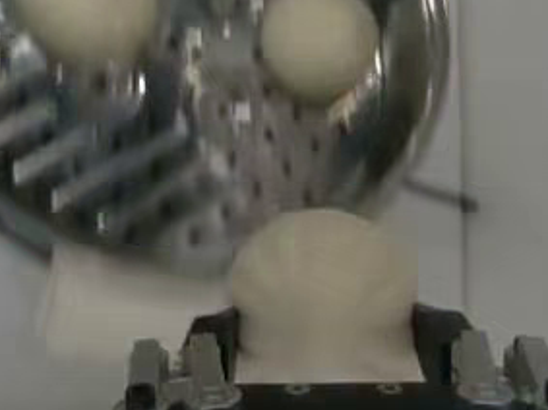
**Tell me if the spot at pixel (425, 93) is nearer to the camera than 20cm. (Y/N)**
N

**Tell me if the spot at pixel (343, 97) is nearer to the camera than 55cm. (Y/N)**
Y

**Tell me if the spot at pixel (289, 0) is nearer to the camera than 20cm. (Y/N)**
N

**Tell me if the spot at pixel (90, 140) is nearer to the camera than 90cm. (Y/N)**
Y

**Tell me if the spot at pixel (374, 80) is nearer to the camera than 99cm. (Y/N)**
Y

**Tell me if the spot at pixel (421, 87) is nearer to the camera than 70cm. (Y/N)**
Y

